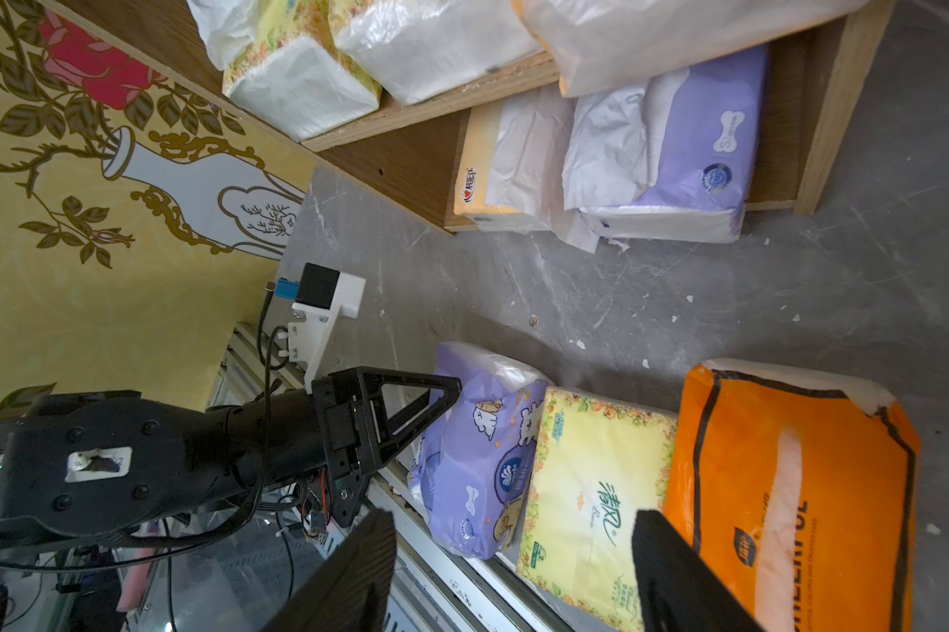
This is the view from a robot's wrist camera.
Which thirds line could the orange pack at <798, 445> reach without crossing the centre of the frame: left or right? right
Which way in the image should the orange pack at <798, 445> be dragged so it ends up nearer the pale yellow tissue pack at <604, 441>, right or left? left
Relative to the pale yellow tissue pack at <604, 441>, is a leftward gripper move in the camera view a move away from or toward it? away from
